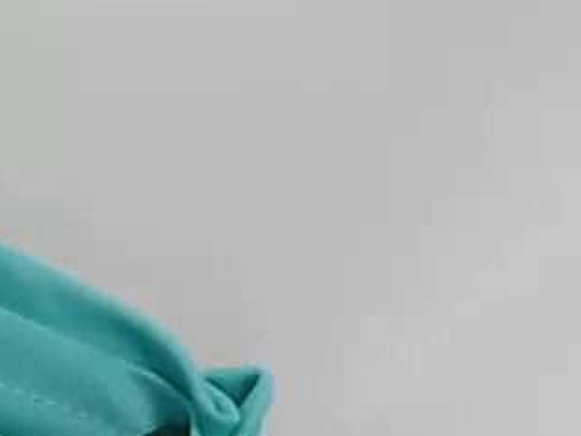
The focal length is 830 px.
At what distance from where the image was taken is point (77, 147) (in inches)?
13.12

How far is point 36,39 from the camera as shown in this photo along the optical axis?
1.090ft

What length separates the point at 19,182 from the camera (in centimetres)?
33.4

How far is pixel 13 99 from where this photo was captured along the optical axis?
1.092ft

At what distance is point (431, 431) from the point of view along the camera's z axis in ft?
1.103

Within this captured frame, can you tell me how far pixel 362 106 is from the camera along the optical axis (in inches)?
13.15

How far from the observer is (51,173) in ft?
1.094

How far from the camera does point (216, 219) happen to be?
332 millimetres

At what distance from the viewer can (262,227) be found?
33.2cm
